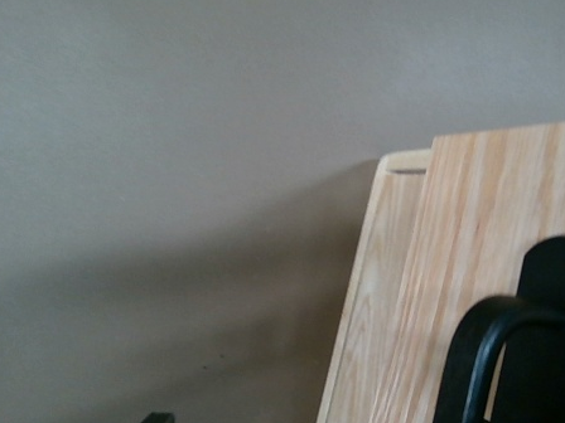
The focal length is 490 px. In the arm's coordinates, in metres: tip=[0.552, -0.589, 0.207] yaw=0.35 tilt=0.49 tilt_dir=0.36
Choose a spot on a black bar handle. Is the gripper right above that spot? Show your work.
Black bar handle: pixel (465, 412)
Spot straight below the gripper: (197, 280)
Offset right in the image ≈ 0.023 m
Offset up in the image ≈ 0.012 m (measured parallel to the ground, though from here the point appears below the landing spot)
Image right, in the arm's axes = (cos(yaw), sin(yaw)) = (cos(0.35), sin(0.35)) = (0.939, 0.343)
Image up, in the arm's axes = (-sin(yaw), cos(yaw)) = (-0.343, 0.939)
Move = offset right * image right + offset up * image up = 0.023 * (0.939, 0.343) + 0.012 * (-0.343, 0.939) = (0.017, 0.019) m
Target = tip + move = (0.552, -0.589) + (0.017, 0.019) = (0.569, -0.570) m
Length of the move = sqrt(0.017^2 + 0.019^2) = 0.025 m
Lined up (within 0.02 m)? 0.025 >= 0.02, so no
